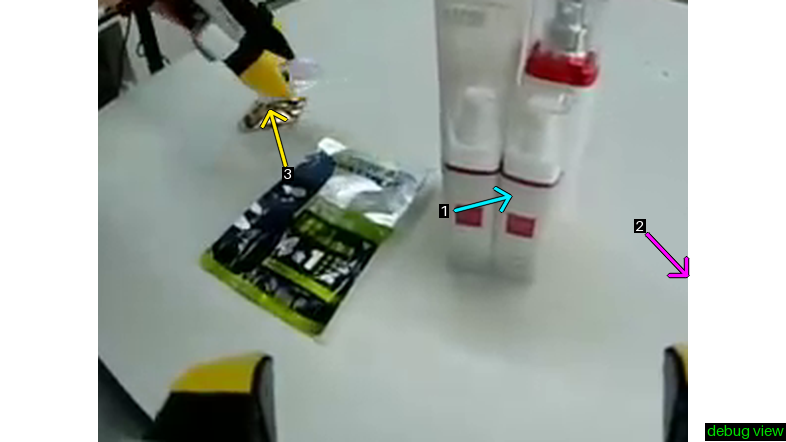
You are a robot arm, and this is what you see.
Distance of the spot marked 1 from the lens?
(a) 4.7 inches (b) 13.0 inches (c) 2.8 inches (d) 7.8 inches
(d) 7.8 inches
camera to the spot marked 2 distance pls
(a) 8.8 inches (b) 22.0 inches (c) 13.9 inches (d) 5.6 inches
(a) 8.8 inches
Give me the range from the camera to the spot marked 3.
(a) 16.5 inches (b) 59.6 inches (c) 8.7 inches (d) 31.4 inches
(a) 16.5 inches
